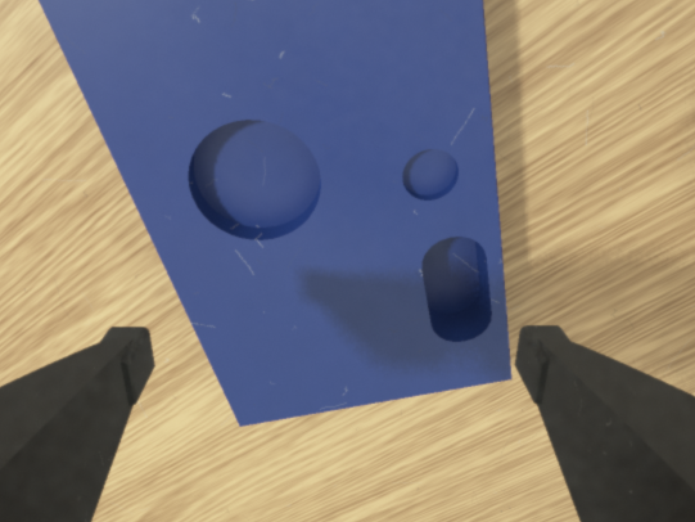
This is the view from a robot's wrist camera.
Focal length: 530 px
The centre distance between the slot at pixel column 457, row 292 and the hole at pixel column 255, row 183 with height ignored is 3.5 inches.
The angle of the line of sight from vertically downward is 34°.
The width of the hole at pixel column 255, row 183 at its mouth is 1.8 inches.
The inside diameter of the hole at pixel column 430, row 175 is 0.8 inches.
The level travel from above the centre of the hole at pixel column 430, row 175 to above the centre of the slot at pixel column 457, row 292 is 2.0 inches.
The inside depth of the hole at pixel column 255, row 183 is 0.4 inches.
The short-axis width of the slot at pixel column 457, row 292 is 1.0 inches.
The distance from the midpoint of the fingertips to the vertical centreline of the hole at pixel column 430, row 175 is 1.6 inches.
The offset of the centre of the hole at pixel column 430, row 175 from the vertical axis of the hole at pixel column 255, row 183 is 2.3 inches.
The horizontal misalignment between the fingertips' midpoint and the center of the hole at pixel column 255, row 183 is 1.2 inches.
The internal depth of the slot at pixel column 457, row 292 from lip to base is 0.7 inches.
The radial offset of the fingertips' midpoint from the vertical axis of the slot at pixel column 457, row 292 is 2.3 inches.
